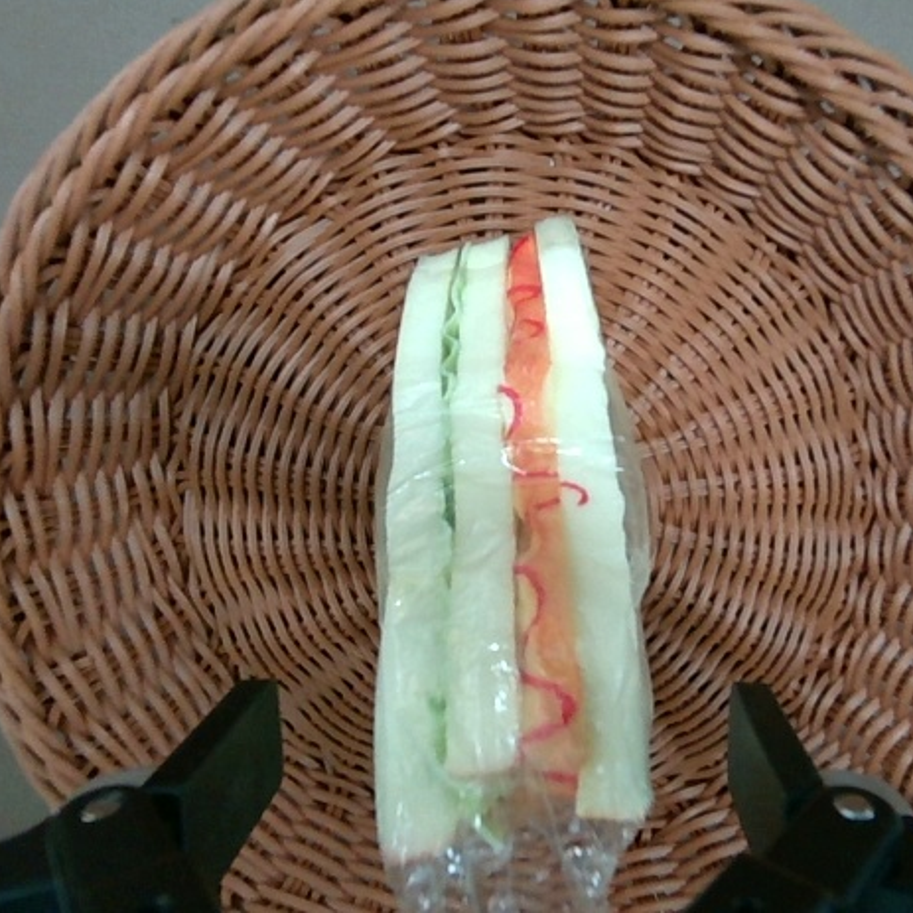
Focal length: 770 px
> Would rotating the camera to the left push the basket seen at column 858, row 381 further from the centre of view?
Yes.
> Suppose I mirror this picture across its horizontal axis. Would the basket seen at column 858, row 381 then appear on the right or left?
Right.
